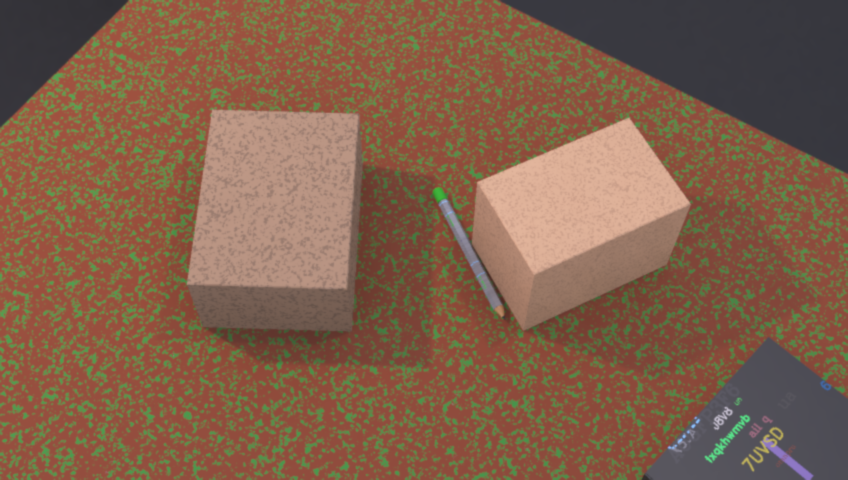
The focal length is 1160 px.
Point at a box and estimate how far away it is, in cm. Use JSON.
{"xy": [278, 221], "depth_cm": 87.0}
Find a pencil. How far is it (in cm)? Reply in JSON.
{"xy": [469, 251], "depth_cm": 93.4}
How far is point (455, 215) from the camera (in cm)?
95.3
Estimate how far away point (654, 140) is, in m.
0.998
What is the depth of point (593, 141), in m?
0.881
